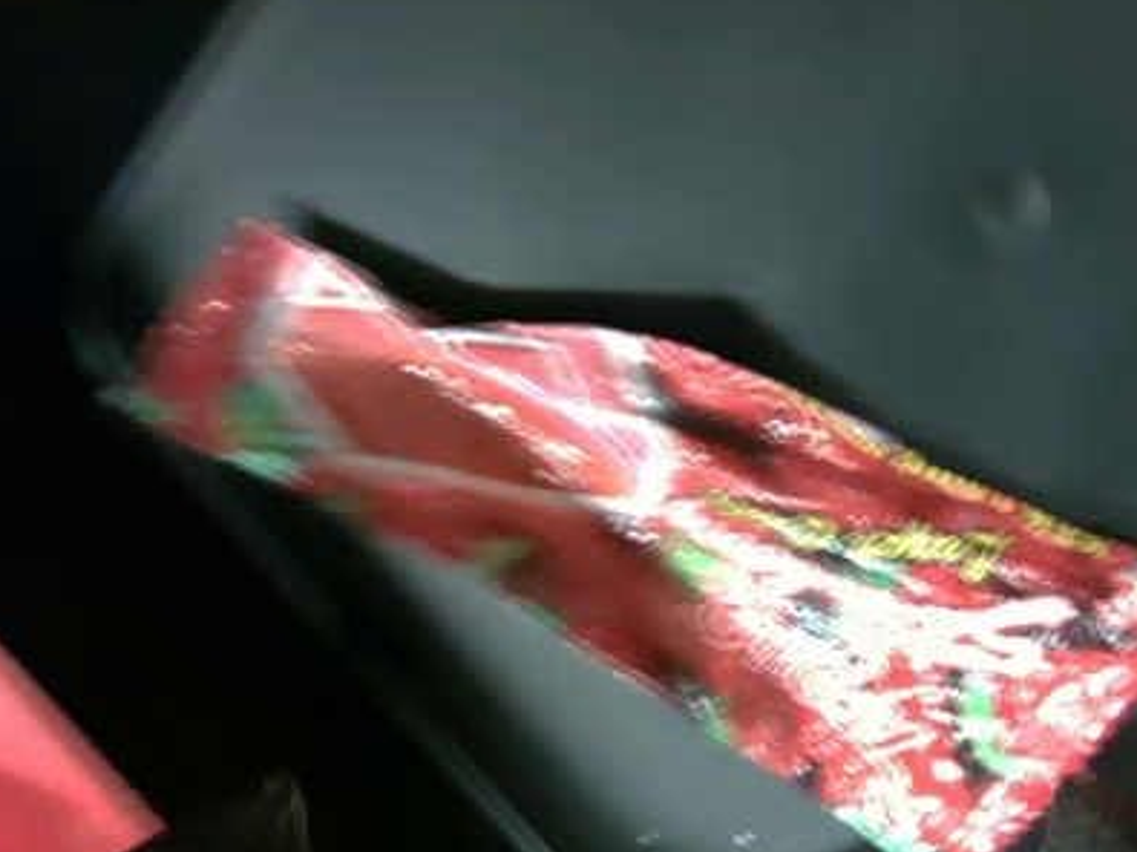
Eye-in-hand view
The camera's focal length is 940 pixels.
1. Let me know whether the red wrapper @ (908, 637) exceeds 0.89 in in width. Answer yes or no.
yes
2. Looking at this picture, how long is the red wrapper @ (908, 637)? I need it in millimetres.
about 143 mm
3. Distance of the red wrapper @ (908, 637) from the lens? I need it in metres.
about 0.122 m
